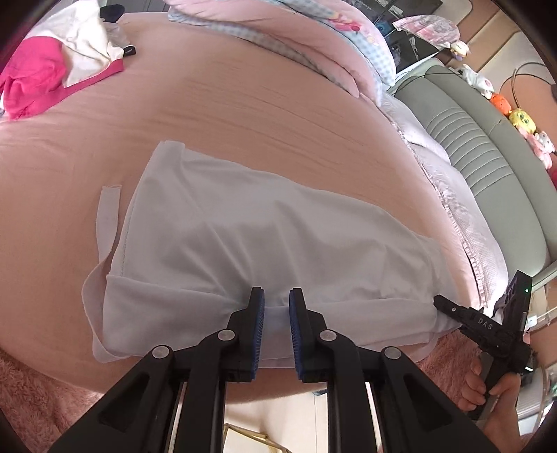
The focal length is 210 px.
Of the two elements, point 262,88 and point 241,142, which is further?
point 262,88

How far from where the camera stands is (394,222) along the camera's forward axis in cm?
22.6

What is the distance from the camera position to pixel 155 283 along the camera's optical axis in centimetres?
9.9

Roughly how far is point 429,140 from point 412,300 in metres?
0.978

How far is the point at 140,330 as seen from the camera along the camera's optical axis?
87 mm

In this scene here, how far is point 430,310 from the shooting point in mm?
187

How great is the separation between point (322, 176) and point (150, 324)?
0.235 meters

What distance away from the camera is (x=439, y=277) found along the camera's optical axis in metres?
0.230

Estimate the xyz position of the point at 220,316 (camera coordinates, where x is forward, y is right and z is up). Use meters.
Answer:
(0.105, -0.029, -0.041)

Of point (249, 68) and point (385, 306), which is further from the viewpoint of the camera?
point (249, 68)

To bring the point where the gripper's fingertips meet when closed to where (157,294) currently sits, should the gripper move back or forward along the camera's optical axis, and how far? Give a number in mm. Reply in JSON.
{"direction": "back", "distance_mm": 35}

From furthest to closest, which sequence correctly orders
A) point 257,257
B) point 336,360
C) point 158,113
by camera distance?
point 158,113
point 257,257
point 336,360

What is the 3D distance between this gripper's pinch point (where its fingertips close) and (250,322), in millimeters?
48

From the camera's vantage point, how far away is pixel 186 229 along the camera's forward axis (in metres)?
0.117

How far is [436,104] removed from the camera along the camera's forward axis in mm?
838

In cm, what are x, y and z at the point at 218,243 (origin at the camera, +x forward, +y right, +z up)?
(12.2, -3.3, -0.3)

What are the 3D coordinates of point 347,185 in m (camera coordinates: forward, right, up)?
(0.270, 0.098, 0.071)

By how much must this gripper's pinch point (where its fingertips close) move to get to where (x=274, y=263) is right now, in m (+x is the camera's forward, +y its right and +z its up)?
(0.006, 0.000, 0.018)

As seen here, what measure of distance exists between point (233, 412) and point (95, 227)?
0.574 m

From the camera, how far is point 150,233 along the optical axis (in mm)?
109

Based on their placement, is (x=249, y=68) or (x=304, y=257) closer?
(x=304, y=257)

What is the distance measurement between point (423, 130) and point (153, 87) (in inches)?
47.40

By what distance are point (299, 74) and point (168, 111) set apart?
19.11 inches

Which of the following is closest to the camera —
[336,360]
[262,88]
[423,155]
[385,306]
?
[336,360]

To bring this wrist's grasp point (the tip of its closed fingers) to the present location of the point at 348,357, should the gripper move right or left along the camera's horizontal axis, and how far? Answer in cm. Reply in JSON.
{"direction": "right", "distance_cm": 2.5}

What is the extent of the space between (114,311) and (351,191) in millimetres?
278

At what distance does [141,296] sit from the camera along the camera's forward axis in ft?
0.300
